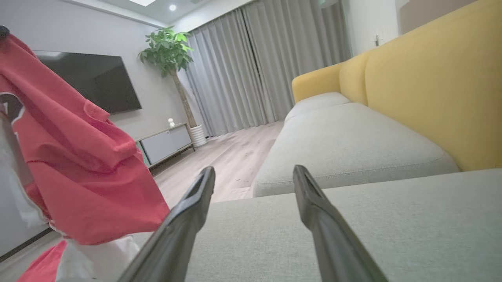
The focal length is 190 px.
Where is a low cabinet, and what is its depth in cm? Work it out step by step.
Pixel: (165, 143)
Opposite edges: (160, 131), (170, 157)
Apparent size = √((170 − 160)² + (157 − 131)²) = 28 px
Actual size ≈ 35.4 cm
Depth = focal length × actual size / apparent size = 190 × 35.4 / 28 = 240.2 cm
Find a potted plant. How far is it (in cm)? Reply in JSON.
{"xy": [168, 50], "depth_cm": 295.3}
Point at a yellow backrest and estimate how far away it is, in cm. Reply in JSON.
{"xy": [431, 85], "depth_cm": 55.6}
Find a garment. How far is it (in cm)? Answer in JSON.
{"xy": [78, 165], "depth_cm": 20.8}
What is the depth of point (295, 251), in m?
0.264
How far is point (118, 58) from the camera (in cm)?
245.1
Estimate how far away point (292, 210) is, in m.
0.361
